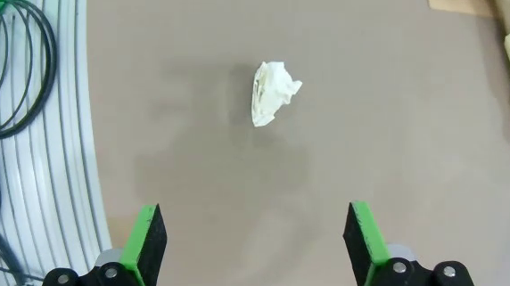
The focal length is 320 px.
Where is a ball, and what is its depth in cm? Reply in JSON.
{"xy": [273, 93], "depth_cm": 28.1}
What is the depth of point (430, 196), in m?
0.329
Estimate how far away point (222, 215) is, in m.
0.294
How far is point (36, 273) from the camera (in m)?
0.384
